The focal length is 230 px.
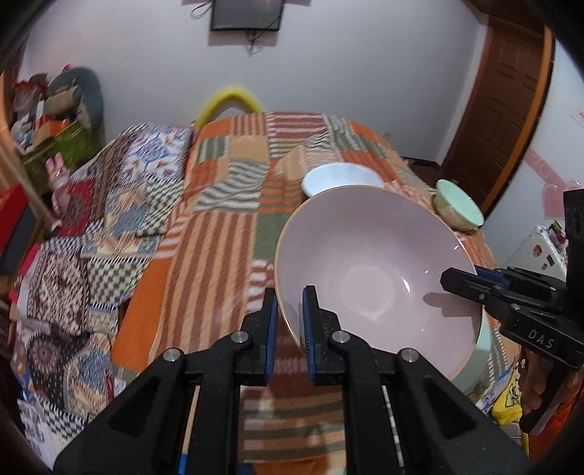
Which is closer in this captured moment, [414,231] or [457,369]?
[457,369]

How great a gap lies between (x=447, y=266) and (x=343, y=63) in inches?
61.81

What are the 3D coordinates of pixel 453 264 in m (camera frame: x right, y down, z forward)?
(0.137, 0.024, 0.156)

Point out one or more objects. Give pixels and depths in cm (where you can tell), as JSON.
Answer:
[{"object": "large pink bowl", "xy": [376, 270], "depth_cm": 18.3}, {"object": "green bowl", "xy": [458, 205]}, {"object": "patterned quilt", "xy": [110, 205], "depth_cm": 47.5}, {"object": "white bowl", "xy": [343, 177], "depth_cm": 43.3}, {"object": "wooden door", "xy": [504, 95]}]

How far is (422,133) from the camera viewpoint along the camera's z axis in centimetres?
175.9

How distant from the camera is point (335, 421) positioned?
0.165m

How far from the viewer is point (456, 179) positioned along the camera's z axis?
5.902 feet

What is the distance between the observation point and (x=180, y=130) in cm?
60.7

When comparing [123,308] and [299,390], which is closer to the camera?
[299,390]

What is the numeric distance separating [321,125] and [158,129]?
0.553 metres

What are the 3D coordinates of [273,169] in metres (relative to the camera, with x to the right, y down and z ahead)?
(-0.047, -0.160, 0.518)

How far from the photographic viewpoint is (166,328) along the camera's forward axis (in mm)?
233

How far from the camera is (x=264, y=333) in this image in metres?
0.081

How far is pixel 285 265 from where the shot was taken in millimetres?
130

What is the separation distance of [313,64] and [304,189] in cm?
128.5

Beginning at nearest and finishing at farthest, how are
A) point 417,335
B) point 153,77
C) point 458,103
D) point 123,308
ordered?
point 417,335, point 123,308, point 153,77, point 458,103

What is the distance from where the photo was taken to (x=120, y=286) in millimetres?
371

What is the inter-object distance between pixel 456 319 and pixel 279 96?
1519 millimetres
